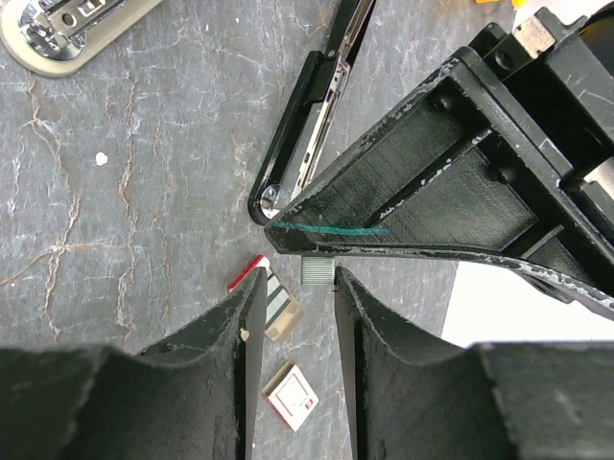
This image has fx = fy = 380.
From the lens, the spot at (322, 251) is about 12.9 cm away.
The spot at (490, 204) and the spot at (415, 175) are 2.6 cm apart.
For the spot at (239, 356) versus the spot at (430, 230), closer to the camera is the spot at (239, 356).
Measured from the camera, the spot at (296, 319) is 35.8 cm away.
